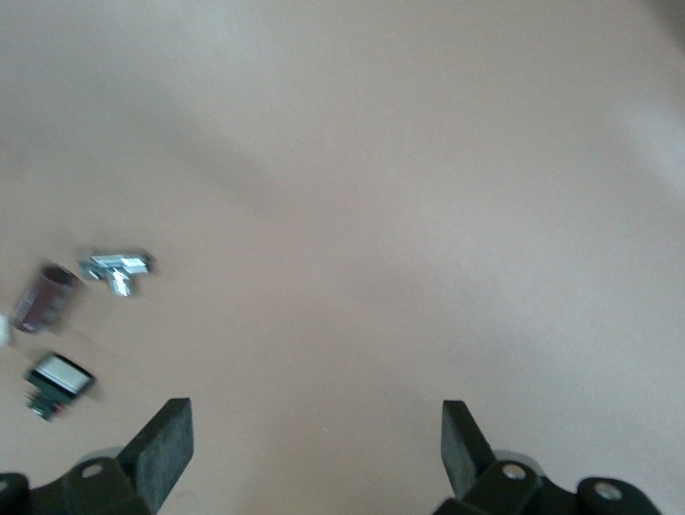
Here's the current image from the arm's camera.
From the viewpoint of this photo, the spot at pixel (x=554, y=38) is 37.1 cm away.
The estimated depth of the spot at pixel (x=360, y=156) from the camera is 38.8 cm.
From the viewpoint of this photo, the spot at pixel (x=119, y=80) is 37.0 cm away.
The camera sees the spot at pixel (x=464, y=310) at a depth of 42.4 cm.
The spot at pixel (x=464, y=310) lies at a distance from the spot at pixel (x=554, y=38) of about 25.9 cm.
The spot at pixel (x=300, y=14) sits 36.2 cm from the camera.
